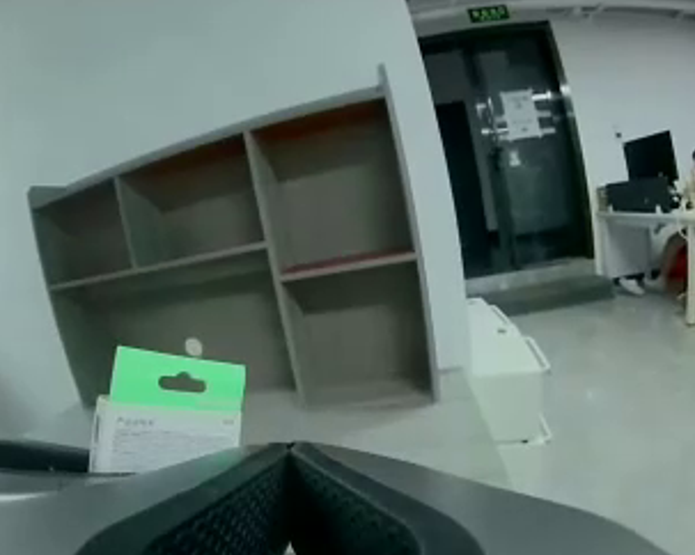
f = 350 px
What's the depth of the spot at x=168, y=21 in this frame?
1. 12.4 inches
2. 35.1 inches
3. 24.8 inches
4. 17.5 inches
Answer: 3
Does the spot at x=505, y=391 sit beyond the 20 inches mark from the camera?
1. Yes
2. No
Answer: 1
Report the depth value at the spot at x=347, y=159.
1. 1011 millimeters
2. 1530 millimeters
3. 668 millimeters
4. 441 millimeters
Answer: 3
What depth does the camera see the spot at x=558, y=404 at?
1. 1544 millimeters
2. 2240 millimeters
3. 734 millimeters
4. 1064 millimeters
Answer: 1
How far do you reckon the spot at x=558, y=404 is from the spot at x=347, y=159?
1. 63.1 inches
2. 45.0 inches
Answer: 1
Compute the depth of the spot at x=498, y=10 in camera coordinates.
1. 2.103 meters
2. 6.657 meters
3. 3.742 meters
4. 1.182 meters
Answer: 1
